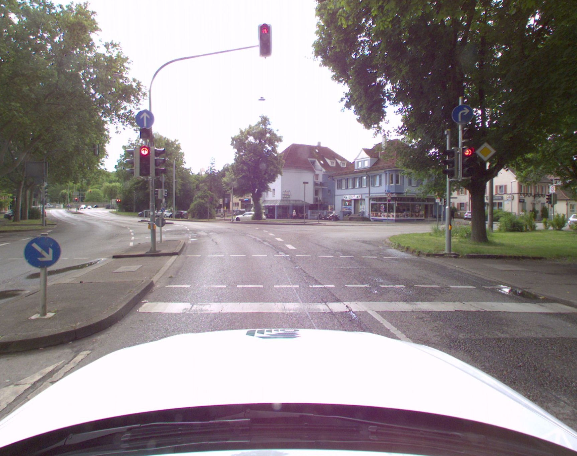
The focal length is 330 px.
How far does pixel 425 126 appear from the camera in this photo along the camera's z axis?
14.7 metres

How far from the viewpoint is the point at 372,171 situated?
1858 inches

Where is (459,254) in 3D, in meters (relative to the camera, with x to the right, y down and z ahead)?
(5.46, 0.82, 10.93)

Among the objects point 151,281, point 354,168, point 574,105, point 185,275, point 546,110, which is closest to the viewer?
point 151,281

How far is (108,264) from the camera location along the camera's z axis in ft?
29.0

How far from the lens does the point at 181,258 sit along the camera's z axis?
9675 mm

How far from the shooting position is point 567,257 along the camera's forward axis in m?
11.7

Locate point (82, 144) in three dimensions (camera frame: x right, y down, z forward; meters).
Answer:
(-21.09, -8.39, 31.38)

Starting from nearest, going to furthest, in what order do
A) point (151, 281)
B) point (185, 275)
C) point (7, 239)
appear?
point (151, 281)
point (185, 275)
point (7, 239)

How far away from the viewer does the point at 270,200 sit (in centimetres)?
6006

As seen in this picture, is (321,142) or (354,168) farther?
(321,142)

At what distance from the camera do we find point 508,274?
8013mm

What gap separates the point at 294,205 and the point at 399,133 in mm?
49131

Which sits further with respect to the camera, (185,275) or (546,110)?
(546,110)

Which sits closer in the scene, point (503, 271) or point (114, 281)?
point (114, 281)

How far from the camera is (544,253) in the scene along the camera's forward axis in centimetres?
1209

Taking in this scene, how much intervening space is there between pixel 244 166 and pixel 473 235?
1147 inches

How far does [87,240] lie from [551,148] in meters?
29.0

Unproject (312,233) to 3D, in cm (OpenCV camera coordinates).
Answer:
(144, 27, 2077)

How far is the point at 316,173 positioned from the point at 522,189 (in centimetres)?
3182

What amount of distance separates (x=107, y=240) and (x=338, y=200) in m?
42.7

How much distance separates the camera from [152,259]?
937 centimetres

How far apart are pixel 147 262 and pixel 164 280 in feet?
8.45
